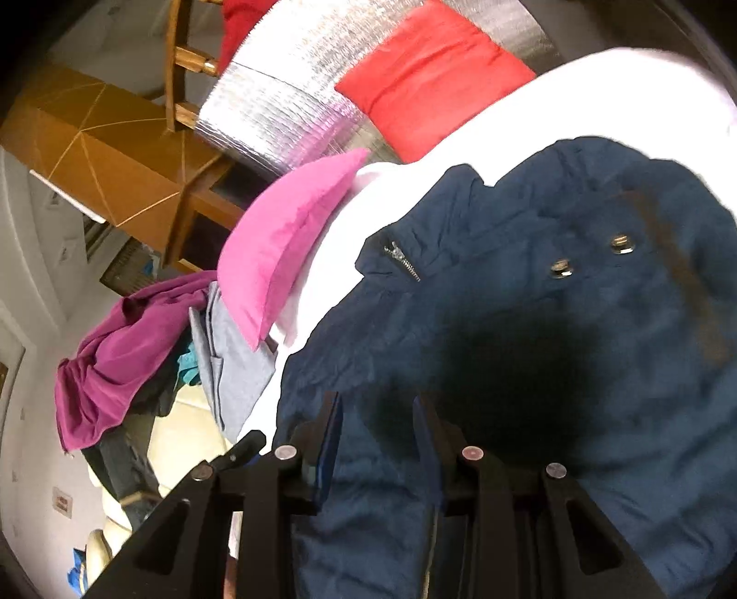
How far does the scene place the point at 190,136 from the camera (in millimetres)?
727

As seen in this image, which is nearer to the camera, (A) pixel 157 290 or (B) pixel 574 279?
(B) pixel 574 279

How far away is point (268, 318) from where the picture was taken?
490 mm

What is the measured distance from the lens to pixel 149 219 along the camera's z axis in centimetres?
73.1

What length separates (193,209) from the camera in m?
0.72

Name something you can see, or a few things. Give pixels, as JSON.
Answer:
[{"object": "magenta garment", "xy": [115, 350]}]

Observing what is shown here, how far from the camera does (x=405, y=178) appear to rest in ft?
1.56

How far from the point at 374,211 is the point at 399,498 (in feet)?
1.40

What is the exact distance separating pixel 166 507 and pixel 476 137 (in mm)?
515

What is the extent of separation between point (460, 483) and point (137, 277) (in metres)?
4.72

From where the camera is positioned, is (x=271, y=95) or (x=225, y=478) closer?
(x=225, y=478)

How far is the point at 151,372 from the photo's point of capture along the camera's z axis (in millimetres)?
567

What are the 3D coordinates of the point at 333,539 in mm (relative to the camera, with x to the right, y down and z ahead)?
(-38, 208, 212)

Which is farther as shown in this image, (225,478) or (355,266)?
(355,266)

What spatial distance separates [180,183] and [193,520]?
0.97m

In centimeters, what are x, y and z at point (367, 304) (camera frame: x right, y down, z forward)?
(-0.7, -2.2, 33.3)

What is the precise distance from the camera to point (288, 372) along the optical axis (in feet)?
1.21

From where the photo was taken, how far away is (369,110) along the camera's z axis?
578 millimetres
